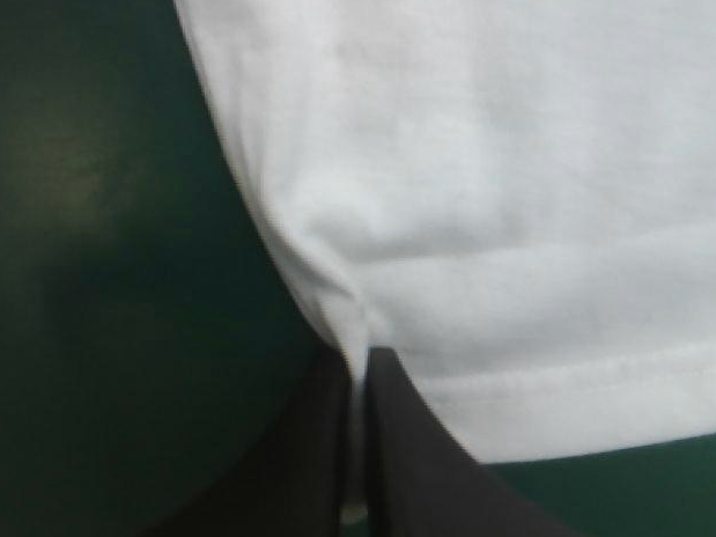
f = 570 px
> Estimate, in the real 3D scene, the distance from the point at (144, 396) to the T-shirt at (475, 198). A rough figure will do.
Around 8 centimetres.
> Let me know the depth of the T-shirt at (475, 198). A rough figure will do.
Around 12 centimetres.
> So how far away from us is the point at (144, 396) in this picture? A rough figure will do.
Around 12 centimetres.
